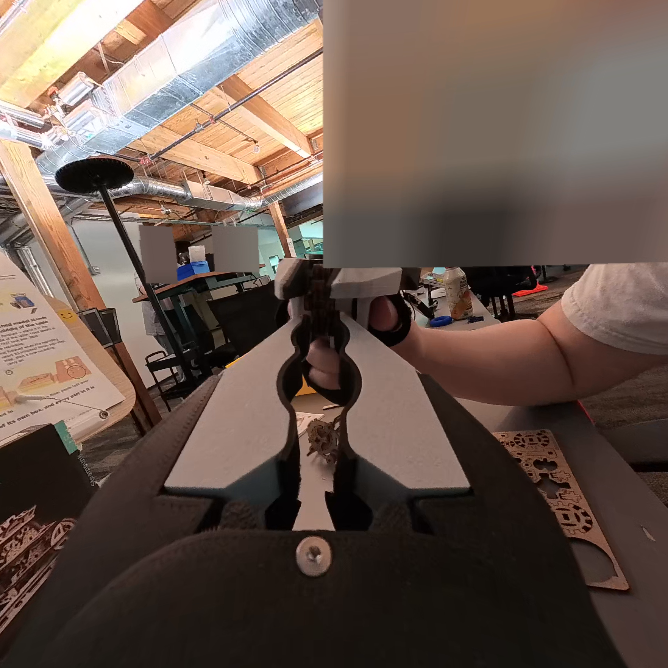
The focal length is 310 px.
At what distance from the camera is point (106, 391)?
44.4 cm

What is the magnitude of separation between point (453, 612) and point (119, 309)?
19.541 ft

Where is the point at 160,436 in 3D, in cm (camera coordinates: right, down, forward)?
(-4.3, 2.6, 7.3)

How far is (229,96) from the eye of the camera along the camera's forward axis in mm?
3520

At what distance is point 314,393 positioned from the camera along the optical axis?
0.64 m

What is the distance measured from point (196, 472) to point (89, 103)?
10.932 feet

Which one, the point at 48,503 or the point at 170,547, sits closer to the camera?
the point at 170,547

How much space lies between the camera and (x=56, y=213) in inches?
101.68

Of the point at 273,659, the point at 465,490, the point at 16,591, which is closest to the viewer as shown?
the point at 273,659

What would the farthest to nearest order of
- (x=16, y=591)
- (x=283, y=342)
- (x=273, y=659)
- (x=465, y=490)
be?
(x=16, y=591) > (x=283, y=342) > (x=465, y=490) > (x=273, y=659)

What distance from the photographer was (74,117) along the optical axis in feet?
7.74

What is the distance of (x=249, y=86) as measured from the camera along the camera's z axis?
13.134 feet

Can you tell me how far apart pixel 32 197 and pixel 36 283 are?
1936mm

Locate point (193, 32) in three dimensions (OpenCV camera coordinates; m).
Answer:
(-0.977, -2.057, 2.142)

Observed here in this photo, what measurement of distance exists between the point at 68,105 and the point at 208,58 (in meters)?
1.31

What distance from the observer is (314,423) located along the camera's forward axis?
39.3 cm

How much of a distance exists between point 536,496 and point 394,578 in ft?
0.12

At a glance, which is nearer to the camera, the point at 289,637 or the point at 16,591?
the point at 289,637

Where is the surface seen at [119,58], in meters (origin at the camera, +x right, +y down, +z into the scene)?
(-2.053, -2.595, 2.916)

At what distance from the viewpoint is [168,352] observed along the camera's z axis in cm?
301.0

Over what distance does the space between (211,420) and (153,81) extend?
3230 mm

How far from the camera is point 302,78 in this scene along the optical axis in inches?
166.38
